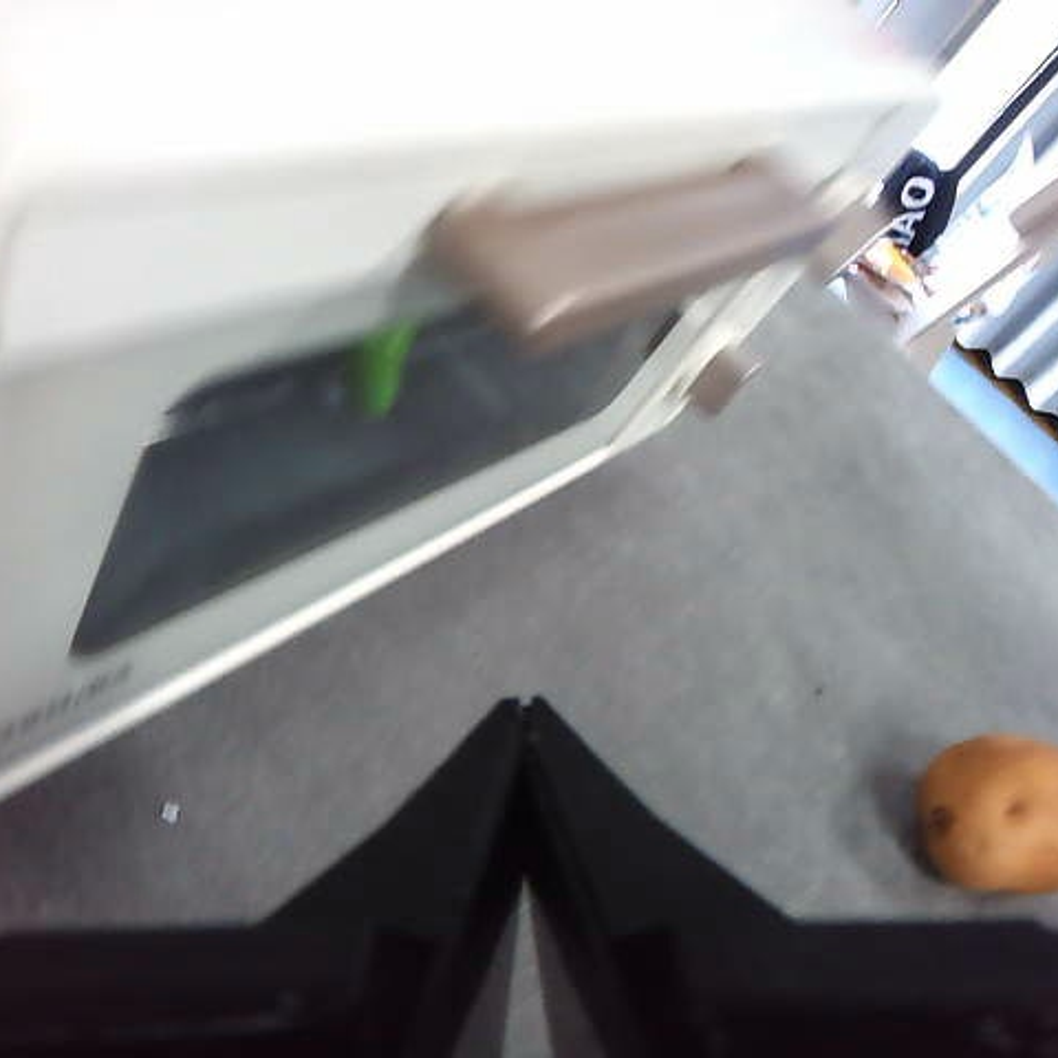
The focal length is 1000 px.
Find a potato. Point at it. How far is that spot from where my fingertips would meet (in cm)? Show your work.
Where the fingertips would meet: pixel (529, 770), depth ≈ 12.3 cm
Potato: pixel (1019, 814), depth ≈ 38.9 cm
Ahead = object depth − fingertip depth = 38.9 − 12.3 = 26.6 cm
Right of the fingertips ≈ 19.2 cm
Down from the fingertips ≈ 8.0 cm
Distance = √(ahead² + right² + down²) = √(26.6² + 19.2² + 8.0²) = 33.8 cm
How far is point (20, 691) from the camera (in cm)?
20.6
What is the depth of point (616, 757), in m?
0.371
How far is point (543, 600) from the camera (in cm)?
40.2
